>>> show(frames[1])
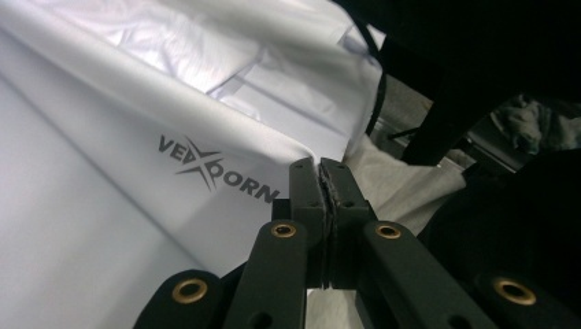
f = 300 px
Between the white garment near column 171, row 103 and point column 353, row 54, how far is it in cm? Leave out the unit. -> 25.5
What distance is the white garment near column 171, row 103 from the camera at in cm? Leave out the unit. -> 15.2
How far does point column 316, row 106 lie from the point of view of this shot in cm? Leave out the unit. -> 26.5
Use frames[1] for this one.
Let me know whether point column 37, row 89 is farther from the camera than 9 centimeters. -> Yes
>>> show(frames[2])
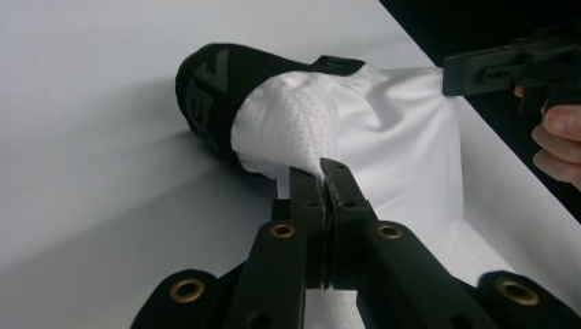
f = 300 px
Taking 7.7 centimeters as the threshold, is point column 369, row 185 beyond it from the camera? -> Yes
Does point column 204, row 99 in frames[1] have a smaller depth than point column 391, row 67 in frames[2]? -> Yes
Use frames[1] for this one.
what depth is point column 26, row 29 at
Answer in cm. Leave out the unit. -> 16.4
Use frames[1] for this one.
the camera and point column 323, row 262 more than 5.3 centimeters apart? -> Yes
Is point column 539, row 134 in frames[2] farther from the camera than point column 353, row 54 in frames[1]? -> No
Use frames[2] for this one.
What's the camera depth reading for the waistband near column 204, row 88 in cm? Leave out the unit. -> 12.2
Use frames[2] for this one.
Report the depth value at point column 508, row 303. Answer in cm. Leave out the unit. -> 5.1
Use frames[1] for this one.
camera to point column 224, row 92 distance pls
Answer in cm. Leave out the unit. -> 22.5
